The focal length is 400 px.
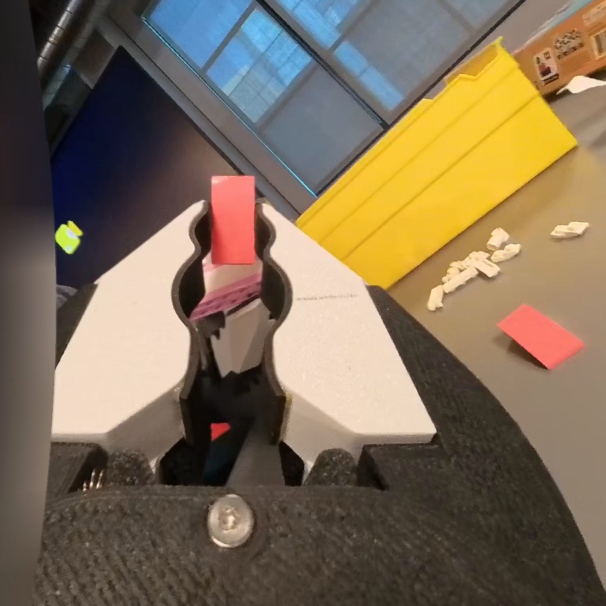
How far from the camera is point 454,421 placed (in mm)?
75

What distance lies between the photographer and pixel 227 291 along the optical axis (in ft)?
0.51

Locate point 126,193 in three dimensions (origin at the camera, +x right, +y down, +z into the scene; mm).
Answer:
(-855, -531, 1741)

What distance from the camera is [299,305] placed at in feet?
0.30

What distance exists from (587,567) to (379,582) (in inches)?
1.11

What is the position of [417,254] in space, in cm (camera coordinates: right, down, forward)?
(9.7, -4.9, 38.1)

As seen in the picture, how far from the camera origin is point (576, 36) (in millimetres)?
410

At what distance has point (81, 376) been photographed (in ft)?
0.23

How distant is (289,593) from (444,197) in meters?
0.35

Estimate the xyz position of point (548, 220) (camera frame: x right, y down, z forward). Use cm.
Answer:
(15.0, -5.7, 27.9)

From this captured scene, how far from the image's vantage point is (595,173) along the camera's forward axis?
28.2 cm

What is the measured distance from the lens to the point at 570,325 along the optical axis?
0.20 meters

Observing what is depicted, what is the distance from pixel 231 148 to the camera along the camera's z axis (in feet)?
9.98

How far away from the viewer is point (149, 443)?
6.9 centimetres
